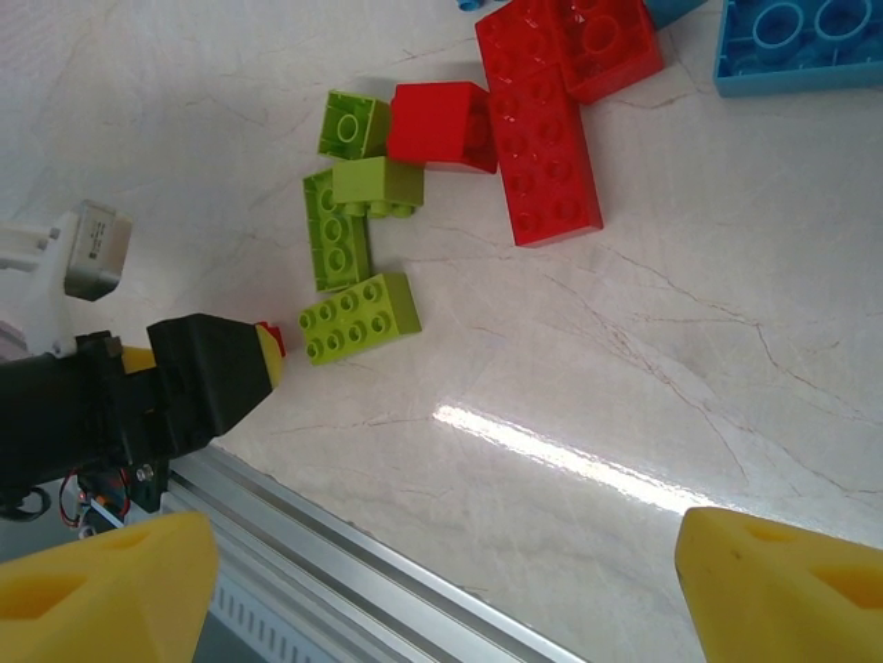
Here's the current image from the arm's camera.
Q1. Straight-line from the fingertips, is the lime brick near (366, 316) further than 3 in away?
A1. yes

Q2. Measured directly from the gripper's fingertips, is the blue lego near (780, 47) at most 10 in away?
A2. yes

